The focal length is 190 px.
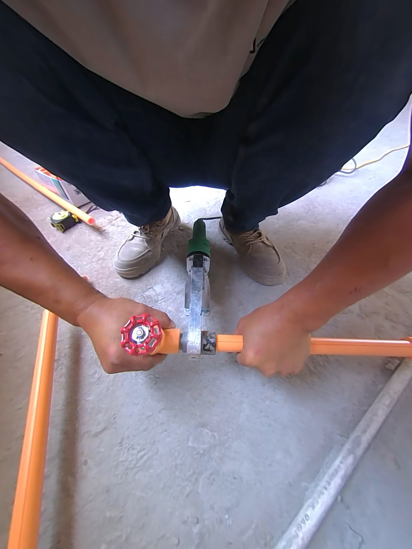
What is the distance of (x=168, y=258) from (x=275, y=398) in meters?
0.422

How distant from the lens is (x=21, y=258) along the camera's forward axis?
0.229m

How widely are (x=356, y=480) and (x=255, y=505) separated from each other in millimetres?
148

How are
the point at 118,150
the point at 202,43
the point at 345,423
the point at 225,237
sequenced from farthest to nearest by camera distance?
the point at 225,237, the point at 345,423, the point at 118,150, the point at 202,43

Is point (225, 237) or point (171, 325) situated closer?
point (171, 325)

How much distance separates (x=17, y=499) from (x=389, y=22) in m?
0.546

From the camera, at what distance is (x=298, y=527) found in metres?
0.228

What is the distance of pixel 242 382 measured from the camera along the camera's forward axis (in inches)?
13.62

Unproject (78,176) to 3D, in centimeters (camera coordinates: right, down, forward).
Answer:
(-17.1, -13.2, 25.3)

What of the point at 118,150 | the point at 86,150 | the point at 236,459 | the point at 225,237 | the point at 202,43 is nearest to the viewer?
the point at 202,43

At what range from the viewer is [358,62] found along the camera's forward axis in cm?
13.0

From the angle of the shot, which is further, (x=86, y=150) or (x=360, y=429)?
(x=360, y=429)

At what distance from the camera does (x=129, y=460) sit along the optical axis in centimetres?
27.9

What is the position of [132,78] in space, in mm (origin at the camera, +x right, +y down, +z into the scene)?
(-63, -168, 161)

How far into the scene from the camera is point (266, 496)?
10.08 inches

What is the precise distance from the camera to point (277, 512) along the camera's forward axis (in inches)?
9.67

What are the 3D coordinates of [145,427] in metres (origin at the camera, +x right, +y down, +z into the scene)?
(-0.098, 0.249, 0.304)

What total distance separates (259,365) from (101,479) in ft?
0.921

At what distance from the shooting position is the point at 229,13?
0.129m

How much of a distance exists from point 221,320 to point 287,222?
1.531ft

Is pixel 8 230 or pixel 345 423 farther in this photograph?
pixel 345 423

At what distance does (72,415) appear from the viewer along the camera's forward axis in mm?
315

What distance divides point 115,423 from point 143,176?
0.412 m
